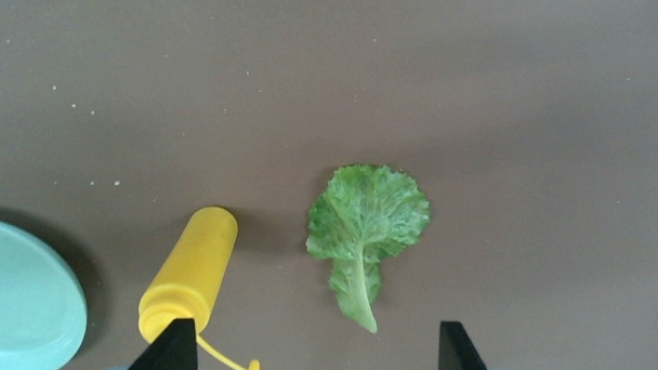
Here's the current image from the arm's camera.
Q: Should a gripper that must stay clear of the yellow squeeze bottle @ (184, 290) avoid moving left from the lettuce leaf @ (371, 213), as seen by the camera?
1: no 2: yes
A: 2
Q: Looking from the camera, where would a wedge on the lettuce leaf @ (371, 213) stop it from drifting sideways into the yellow squeeze bottle @ (184, 290), right or left?
1: right 2: left
A: 2
Q: Which way should the mint-green plate @ (41, 298) slide to get farther from the centre of the photo, right or left?
1: right 2: left
A: 2
